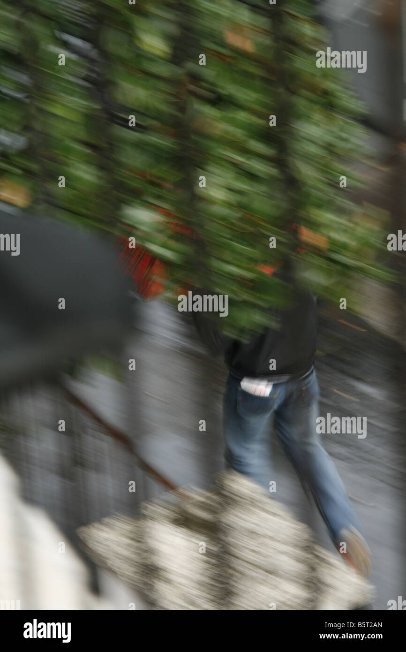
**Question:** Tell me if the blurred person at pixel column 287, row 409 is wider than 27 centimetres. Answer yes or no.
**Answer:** yes

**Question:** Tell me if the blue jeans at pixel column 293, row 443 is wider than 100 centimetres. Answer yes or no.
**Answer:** no

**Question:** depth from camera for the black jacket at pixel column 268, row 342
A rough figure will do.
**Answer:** approximately 465 centimetres

